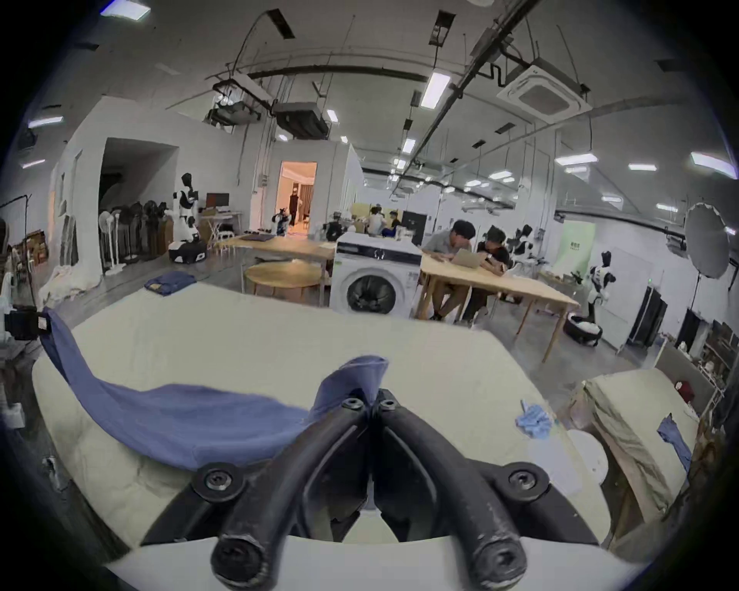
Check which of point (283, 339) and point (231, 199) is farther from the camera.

point (231, 199)

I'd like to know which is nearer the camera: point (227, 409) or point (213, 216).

point (227, 409)

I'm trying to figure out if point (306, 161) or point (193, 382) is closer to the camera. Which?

point (193, 382)

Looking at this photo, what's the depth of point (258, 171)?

16.2 ft

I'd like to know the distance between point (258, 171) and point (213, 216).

7.3 ft

